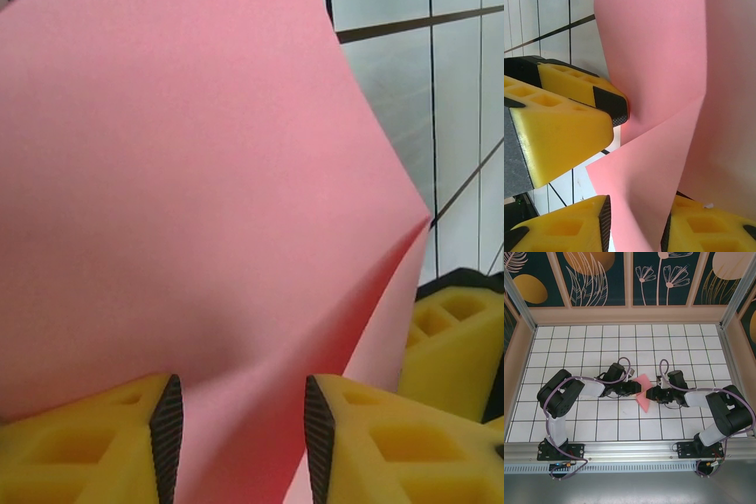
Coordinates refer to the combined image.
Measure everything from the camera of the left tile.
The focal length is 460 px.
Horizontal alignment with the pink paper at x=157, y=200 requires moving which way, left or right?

Left.

